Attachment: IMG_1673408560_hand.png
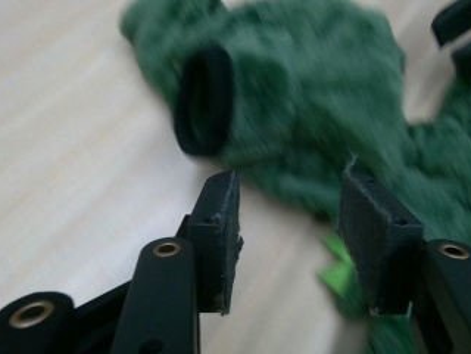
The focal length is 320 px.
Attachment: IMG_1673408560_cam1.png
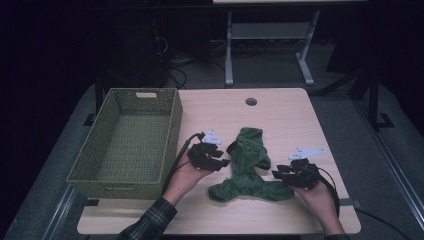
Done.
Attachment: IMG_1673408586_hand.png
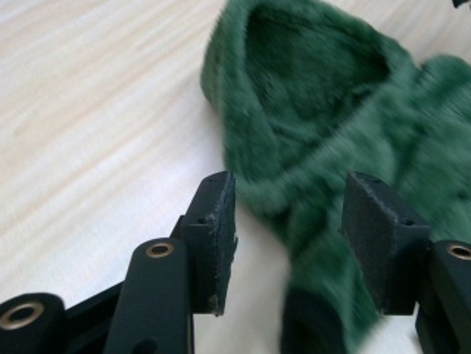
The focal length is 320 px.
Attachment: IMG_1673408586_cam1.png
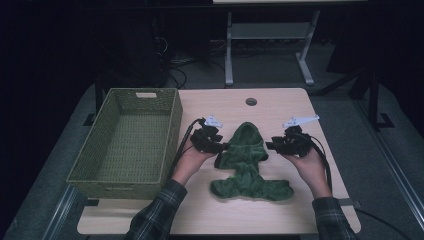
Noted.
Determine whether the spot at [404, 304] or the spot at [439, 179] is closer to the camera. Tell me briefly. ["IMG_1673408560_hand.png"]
Looks like the spot at [404, 304].
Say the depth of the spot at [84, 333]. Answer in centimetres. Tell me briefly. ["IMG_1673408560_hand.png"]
Somewhere near 6.4 cm.
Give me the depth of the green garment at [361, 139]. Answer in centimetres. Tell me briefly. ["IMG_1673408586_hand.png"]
Maybe 15.1 cm.
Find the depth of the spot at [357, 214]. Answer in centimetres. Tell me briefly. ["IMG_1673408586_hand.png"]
Looks like 9.2 cm.
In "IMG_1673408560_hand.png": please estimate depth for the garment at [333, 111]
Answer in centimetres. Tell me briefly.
15.1 cm or so.
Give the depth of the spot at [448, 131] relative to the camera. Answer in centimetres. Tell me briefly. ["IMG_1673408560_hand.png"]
It's roughly 17.8 cm from the lens.
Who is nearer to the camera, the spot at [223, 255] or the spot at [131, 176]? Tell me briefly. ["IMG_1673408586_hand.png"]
The spot at [223, 255].
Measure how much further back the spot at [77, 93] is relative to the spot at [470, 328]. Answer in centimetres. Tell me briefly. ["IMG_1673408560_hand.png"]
Depth difference is 16.8 cm.
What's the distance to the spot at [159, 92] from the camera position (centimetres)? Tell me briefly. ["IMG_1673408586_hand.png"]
The spot at [159, 92] sits about 22.4 cm away.
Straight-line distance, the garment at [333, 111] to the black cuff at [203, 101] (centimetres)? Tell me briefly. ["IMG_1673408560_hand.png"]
About 6.7 cm.
